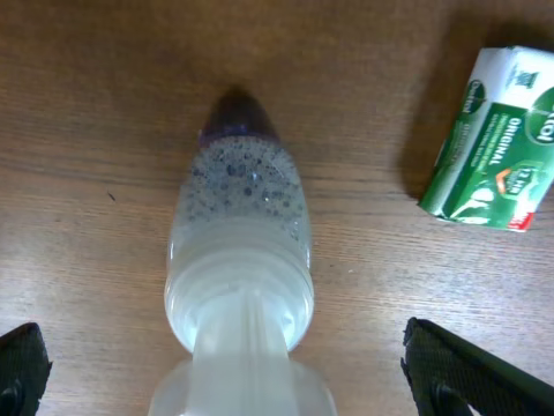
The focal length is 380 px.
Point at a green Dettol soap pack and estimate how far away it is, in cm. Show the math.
Position in the image: (532, 87)
Endpoints: (480, 223), (547, 53)
Size in the image = sqrt((547 - 480)**2 + (223 - 53)**2) = 183 px
Actual size ~ 8.4 cm
Depth = focal length * actual size / size in the image = 380 * 8.4 / 183 = 17.4 cm
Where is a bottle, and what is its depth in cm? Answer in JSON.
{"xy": [240, 287], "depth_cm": 9.2}
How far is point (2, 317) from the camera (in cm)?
26.2
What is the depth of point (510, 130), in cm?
17.7
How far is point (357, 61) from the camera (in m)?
0.195
